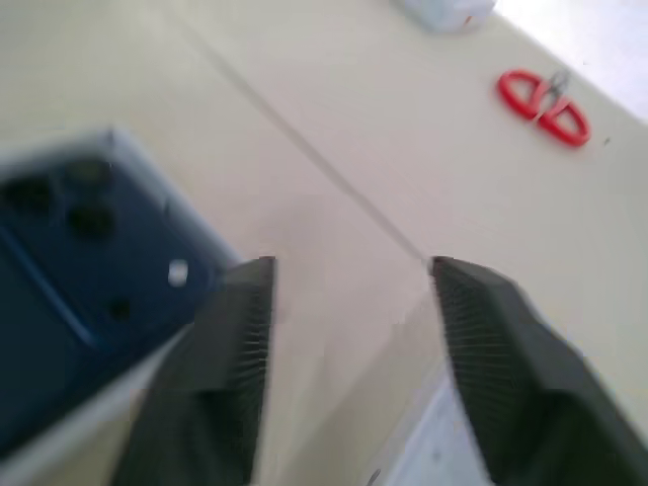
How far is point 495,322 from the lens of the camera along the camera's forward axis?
2.69 inches

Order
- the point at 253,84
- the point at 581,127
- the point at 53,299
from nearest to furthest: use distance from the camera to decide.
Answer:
the point at 53,299, the point at 253,84, the point at 581,127

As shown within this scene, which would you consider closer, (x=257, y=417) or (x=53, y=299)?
(x=257, y=417)

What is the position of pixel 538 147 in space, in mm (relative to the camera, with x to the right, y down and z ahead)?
(176, -75, 318)

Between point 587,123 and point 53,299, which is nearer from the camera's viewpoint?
point 53,299

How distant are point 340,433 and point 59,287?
0.344 feet

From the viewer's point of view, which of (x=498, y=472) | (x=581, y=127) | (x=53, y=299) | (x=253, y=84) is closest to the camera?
(x=498, y=472)

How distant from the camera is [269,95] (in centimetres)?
24.3

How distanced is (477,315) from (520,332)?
0.033 feet

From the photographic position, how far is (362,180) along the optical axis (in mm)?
229

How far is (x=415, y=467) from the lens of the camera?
0.146 m

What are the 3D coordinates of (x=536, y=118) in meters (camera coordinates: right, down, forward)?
(0.188, -0.105, 0.342)

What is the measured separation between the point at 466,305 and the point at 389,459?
9.3 cm

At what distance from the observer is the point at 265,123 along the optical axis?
0.229m

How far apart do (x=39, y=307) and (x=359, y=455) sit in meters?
0.114

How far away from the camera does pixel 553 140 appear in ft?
1.089

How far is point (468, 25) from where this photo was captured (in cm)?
38.7

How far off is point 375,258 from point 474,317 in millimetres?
123

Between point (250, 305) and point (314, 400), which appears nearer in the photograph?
point (250, 305)

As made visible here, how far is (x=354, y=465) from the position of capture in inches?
5.54

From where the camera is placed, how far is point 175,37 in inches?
9.58

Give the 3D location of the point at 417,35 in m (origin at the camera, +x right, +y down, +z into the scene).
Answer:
(0.088, -0.182, 0.353)

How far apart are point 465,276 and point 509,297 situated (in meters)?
0.011
